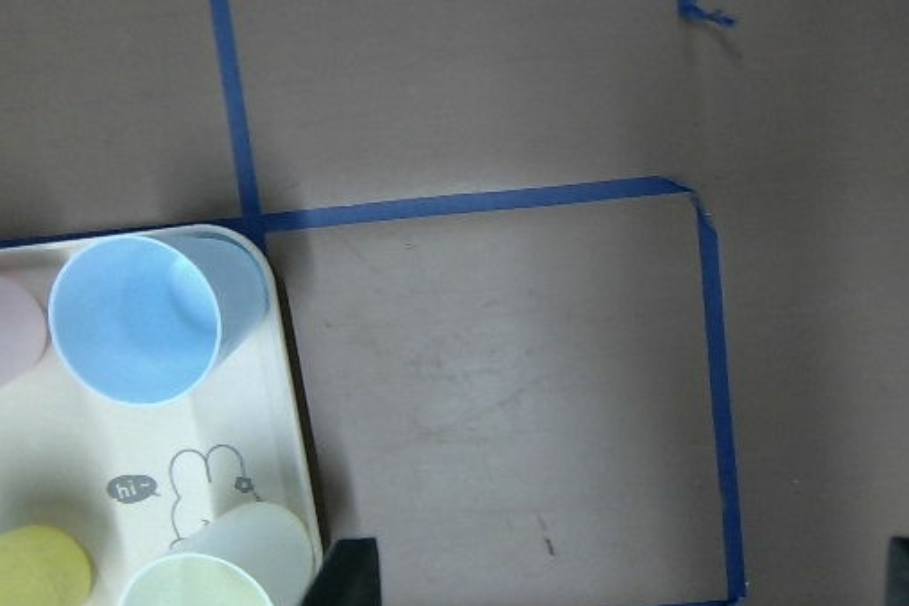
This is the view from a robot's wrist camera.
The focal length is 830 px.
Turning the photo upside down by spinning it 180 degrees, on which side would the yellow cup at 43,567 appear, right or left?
right
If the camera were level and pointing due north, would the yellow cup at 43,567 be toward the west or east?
west
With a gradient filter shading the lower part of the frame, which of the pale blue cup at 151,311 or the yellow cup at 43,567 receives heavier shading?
the yellow cup
